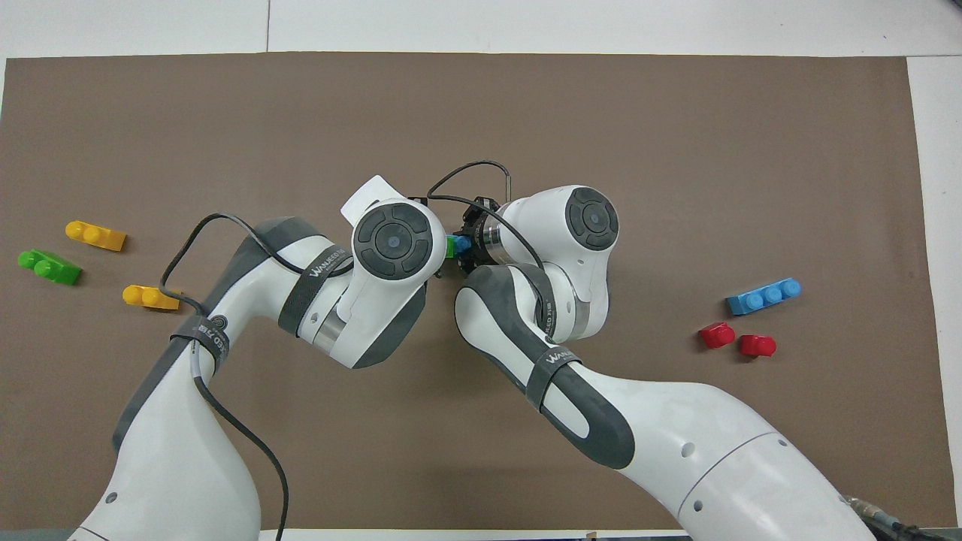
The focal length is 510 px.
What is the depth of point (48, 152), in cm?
88.6
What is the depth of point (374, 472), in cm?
81.8
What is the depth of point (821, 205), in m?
0.875
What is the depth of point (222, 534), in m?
0.347
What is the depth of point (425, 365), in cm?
84.2
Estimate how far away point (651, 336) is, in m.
0.848
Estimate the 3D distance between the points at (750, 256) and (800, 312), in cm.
12.0
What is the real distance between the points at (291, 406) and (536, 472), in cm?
40.8
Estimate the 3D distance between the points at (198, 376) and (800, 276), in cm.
87.1
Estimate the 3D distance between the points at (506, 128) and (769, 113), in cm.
45.6
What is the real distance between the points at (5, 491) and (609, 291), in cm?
97.8
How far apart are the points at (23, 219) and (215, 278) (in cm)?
35.9
